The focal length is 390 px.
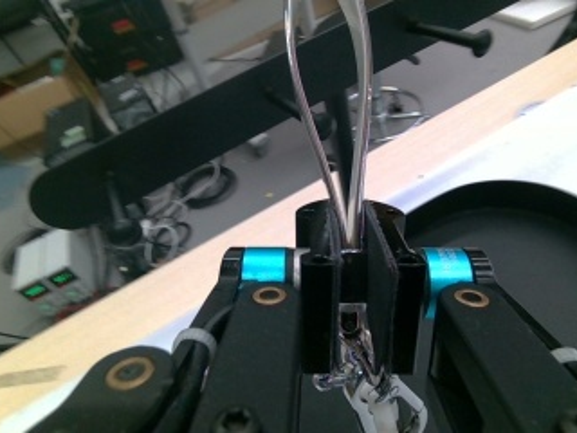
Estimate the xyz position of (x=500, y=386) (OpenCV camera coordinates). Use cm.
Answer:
(2.7, 2.2, 4.9)

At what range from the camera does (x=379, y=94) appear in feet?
4.559

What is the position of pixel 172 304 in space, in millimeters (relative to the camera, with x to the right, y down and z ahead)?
(-103, 78, 354)

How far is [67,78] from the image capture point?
205.4 cm

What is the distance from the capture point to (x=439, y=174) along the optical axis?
0.355 metres

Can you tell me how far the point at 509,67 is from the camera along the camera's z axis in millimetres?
1611

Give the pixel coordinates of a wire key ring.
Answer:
[336,100]

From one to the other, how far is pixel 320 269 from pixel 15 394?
14.72 inches

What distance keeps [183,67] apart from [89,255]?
1578mm

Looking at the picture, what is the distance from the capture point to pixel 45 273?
1256 mm

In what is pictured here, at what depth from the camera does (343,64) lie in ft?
0.507

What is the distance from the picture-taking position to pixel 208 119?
144mm

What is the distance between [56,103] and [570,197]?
2338 mm

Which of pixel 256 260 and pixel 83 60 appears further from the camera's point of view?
pixel 83 60

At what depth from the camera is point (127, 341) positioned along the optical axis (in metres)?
0.339

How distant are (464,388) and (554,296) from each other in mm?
235

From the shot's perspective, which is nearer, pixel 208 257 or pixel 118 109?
pixel 208 257

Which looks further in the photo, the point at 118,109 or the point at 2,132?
the point at 2,132
